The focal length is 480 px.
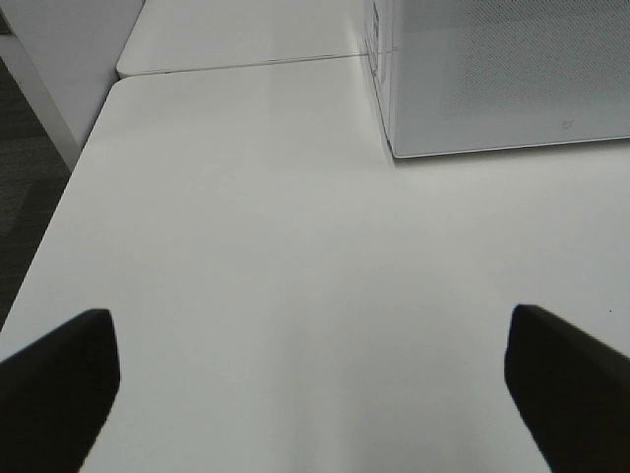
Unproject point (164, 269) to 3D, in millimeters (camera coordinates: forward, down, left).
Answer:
(460, 51, 140)

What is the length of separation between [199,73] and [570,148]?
49.0 centimetres

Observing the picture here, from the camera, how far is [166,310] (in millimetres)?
428

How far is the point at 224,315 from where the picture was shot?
0.419 metres

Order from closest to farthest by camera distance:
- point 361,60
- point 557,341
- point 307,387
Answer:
point 557,341 → point 307,387 → point 361,60

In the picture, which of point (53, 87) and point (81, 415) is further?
point (53, 87)

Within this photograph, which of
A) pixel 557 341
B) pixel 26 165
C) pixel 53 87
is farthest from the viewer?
pixel 26 165

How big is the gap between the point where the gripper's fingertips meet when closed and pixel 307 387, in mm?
267

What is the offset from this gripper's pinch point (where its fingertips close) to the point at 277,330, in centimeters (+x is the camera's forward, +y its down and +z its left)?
(28.4, 6.4, 3.0)

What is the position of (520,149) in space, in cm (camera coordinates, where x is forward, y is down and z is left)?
(52.9, -7.1, -22.4)

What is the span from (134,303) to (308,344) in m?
0.164

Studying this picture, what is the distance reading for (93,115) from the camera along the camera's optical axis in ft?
2.113

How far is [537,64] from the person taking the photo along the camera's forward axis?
1.441ft

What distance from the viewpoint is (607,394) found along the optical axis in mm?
85

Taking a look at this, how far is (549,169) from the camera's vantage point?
504mm

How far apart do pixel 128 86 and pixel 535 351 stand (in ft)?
2.279

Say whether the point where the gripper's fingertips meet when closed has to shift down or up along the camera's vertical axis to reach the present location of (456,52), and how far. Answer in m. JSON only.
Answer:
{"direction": "up", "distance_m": 0.173}

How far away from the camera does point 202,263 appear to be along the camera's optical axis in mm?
461

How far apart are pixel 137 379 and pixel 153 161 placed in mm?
275

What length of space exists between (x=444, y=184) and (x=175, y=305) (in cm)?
29.0

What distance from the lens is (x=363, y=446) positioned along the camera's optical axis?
0.336m

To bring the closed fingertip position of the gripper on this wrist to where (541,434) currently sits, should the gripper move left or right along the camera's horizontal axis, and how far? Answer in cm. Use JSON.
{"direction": "right", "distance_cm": 5.0}

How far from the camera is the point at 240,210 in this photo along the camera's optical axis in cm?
50.6

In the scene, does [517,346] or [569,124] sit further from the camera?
[569,124]

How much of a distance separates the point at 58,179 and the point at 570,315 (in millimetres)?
1704

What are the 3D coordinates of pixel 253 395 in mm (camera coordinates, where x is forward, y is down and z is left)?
(368, 136, 45)
